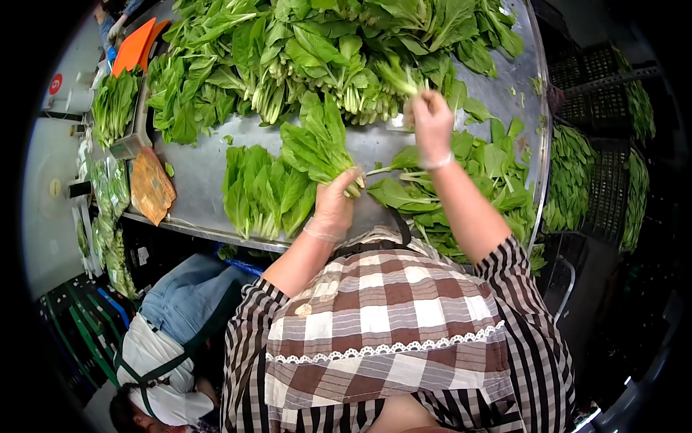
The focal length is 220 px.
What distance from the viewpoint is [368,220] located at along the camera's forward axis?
0.547m

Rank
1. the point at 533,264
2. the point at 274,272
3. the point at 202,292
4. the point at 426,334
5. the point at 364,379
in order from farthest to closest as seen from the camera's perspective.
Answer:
1. the point at 533,264
2. the point at 202,292
3. the point at 274,272
4. the point at 426,334
5. the point at 364,379

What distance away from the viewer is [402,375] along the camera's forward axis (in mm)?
154

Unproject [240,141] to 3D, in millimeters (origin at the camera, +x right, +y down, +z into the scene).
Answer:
(-307, -204, 492)

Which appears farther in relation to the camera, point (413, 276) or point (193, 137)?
point (193, 137)

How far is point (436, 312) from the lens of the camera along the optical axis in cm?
20.5

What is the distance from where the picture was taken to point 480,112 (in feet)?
1.492

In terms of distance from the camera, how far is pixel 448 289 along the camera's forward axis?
22.0cm

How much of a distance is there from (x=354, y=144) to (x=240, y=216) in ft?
1.083

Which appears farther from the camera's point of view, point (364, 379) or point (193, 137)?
point (193, 137)

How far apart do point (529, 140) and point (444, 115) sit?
1.282 ft

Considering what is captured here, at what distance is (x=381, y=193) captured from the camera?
1.694 feet

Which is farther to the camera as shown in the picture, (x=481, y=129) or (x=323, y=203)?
(x=481, y=129)

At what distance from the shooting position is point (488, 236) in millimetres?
302

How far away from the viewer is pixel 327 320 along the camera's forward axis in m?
0.213

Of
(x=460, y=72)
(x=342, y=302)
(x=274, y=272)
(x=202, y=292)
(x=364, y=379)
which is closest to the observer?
(x=364, y=379)

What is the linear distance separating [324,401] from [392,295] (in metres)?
0.135

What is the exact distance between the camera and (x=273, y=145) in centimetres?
49.2

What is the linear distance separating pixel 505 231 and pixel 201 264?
1192mm

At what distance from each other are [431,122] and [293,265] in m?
0.315

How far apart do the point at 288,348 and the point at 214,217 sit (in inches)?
20.00

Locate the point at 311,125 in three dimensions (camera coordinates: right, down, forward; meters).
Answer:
(-0.080, -0.157, 0.342)

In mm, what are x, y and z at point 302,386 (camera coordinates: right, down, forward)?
(-51, 151, 153)
